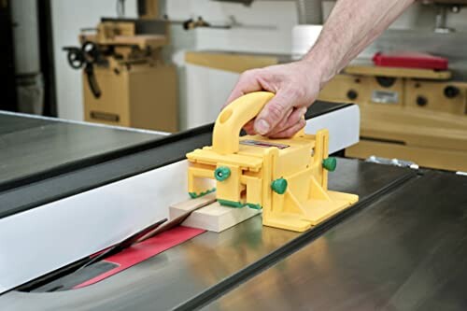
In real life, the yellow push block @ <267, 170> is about 0.22 m long.
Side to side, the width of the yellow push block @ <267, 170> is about 0.16 m.
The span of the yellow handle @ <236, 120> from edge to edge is 0.03 m.
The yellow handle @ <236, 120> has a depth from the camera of 1.44 m.
